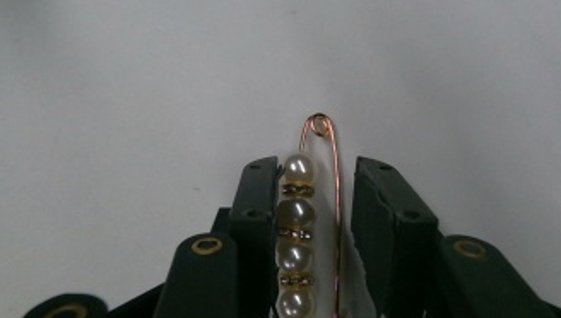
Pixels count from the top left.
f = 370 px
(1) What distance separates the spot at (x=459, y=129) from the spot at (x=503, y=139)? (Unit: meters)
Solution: Estimated: 0.014 m.
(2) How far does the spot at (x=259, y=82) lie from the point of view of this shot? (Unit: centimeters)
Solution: That's 12.8 cm.
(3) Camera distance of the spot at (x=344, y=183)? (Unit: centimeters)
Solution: It's roughly 11.6 cm from the lens.
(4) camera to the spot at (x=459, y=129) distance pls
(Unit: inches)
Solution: Looks like 4.6 in.
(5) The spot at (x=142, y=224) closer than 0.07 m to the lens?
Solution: Nope.
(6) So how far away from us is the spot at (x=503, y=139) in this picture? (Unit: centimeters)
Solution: Looks like 11.5 cm.
